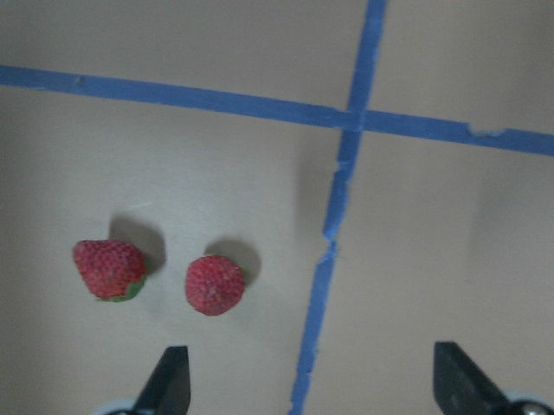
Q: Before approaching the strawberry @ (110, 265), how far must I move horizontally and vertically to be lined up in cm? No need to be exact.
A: left 10 centimeters, up 3 centimeters
